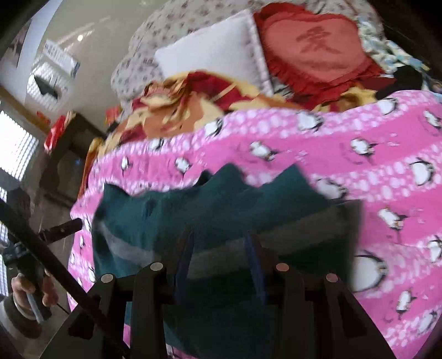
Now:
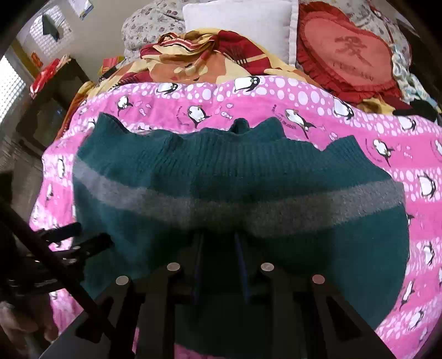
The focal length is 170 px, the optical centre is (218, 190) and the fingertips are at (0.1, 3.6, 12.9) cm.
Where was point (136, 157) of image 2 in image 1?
[131, 220]
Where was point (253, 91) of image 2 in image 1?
[220, 134]
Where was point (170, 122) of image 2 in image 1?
[163, 175]
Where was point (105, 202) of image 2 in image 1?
[115, 253]
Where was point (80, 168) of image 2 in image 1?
[100, 228]
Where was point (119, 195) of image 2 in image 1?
[124, 249]
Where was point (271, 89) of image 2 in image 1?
[234, 127]
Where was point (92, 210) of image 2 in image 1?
[109, 260]
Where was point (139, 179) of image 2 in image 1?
[134, 238]
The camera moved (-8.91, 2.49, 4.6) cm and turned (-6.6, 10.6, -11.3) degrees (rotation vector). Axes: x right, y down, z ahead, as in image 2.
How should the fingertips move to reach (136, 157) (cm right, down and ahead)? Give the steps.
Match in image 1: (131, 220)
Lens distortion: too large to triangulate
Depth ≈ 15.0 cm
Right of the camera ≈ -7.9 cm
Down from the camera ≈ -3.2 cm
From the fingertips = (right, down, depth) - fingertips = (-7.9, -3.2, 15.0) - (0.1, 3.6, 12.9) = (-8.0, -6.8, 2.1) cm
Between the fingers? no
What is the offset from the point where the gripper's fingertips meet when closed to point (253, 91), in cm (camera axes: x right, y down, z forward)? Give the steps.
Match in image 1: (220, 134)
Lens distortion: too large to triangulate
Depth ≈ 25.2 cm
Right of the camera ≈ 6.1 cm
Down from the camera ≈ -17.0 cm
From the fingertips = (right, down, depth) - fingertips = (6.1, -17.0, 25.2) - (0.1, 3.6, 12.9) = (6.0, -20.6, 12.3) cm
Between the fingers? no
